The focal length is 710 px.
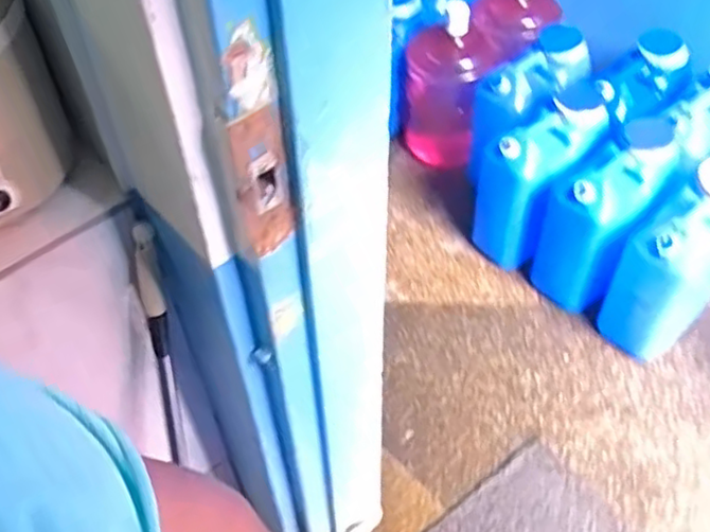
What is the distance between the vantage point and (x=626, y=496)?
1.56 m

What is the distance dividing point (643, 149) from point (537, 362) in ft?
1.86

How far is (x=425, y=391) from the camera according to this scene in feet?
5.70

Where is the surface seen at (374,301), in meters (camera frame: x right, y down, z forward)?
(0.021, 0.039, 0.780)

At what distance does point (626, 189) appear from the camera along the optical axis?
63.85 inches

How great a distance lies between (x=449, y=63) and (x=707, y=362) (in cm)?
102.9

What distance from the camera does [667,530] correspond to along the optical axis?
1.52 metres

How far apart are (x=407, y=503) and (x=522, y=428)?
33.2cm

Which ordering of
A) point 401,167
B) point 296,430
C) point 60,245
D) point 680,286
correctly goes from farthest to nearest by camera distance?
point 401,167
point 680,286
point 296,430
point 60,245

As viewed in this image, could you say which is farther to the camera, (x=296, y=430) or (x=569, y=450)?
(x=569, y=450)

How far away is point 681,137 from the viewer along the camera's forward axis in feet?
5.68

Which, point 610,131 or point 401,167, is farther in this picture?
point 401,167

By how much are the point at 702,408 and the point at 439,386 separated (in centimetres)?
62.9

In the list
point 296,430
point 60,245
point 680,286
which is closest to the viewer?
point 60,245

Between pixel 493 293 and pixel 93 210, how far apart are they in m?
1.37

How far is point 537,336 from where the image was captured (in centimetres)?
180.6

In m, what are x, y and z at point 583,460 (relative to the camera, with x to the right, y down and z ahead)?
(0.519, 0.442, 1.617)

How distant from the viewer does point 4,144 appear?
59.3 centimetres

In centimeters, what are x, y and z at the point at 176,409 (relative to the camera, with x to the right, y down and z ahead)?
(-21.3, 17.1, 85.0)

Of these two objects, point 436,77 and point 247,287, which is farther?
point 436,77

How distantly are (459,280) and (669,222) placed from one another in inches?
22.64

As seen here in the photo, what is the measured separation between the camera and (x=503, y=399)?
67.40 inches

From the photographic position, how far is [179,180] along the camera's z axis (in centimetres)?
69.7
